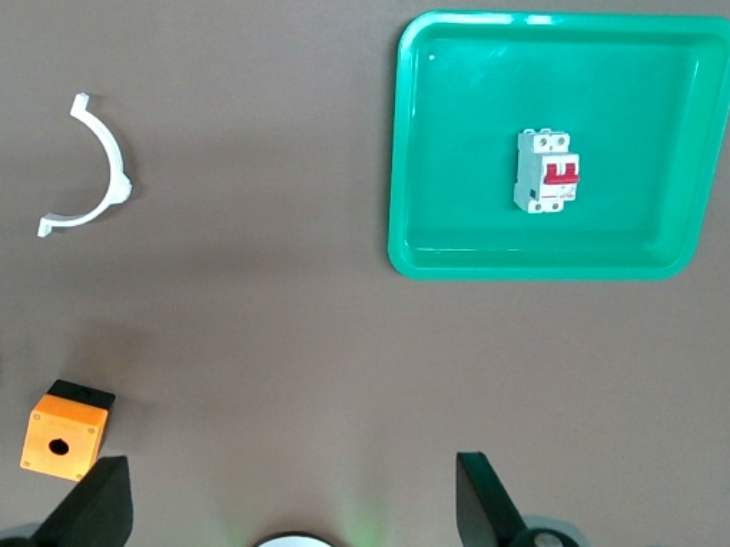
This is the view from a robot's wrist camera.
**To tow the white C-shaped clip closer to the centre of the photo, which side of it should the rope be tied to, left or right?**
right

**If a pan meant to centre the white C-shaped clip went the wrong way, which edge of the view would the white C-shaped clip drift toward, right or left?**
left

